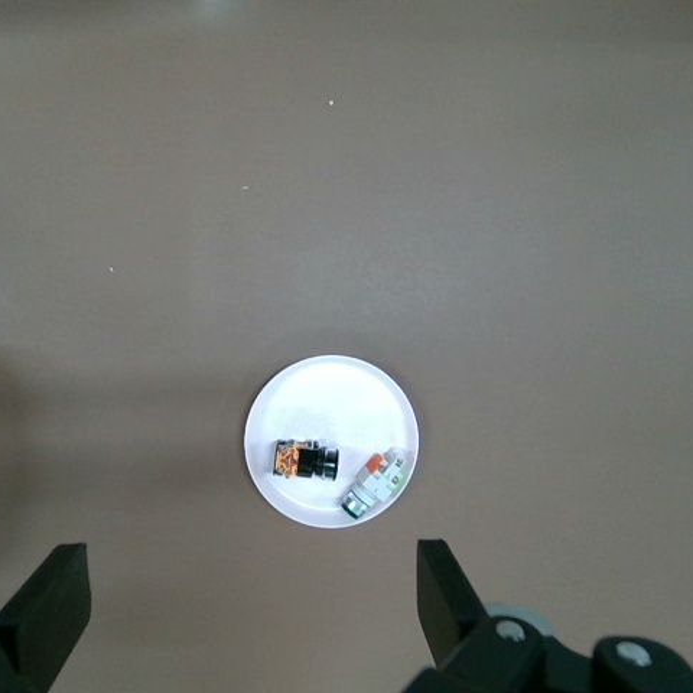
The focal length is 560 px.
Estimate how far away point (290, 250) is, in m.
0.602
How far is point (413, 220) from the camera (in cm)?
60.2
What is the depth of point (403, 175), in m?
0.601
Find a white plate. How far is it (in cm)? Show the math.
Position in the image: (335, 400)
Edges: (244, 441), (417, 441)
Span in pixels = 417 − 244 = 173 px
Real span ≈ 18.6 cm
Depth = focal length × real span / span in pixels = 560 × 18.6 / 173 = 60.2 cm
